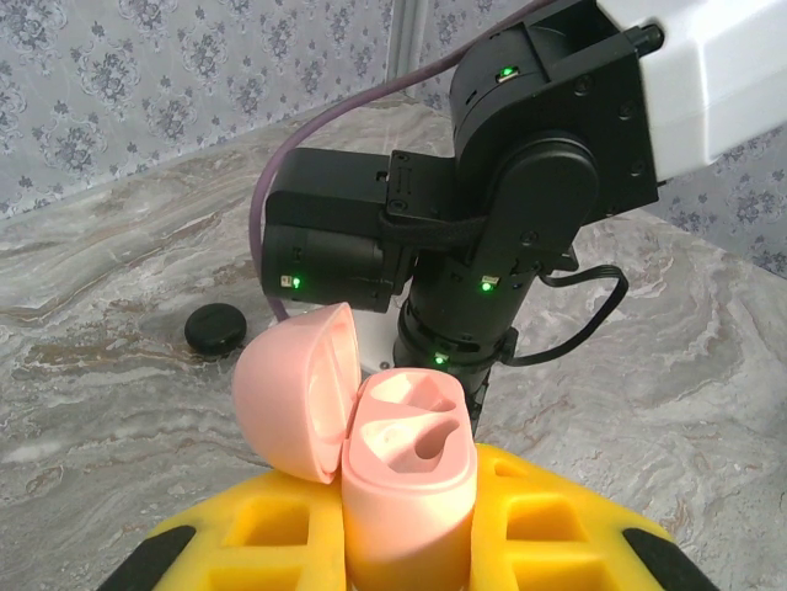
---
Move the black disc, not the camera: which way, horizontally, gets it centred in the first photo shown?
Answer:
right
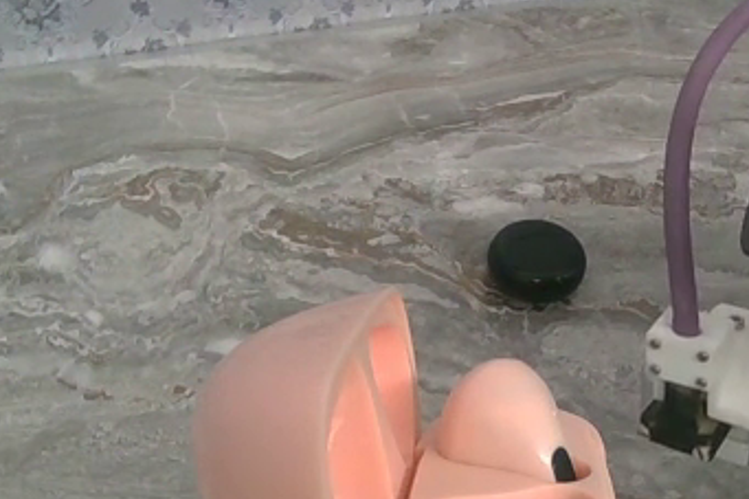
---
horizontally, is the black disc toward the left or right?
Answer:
right
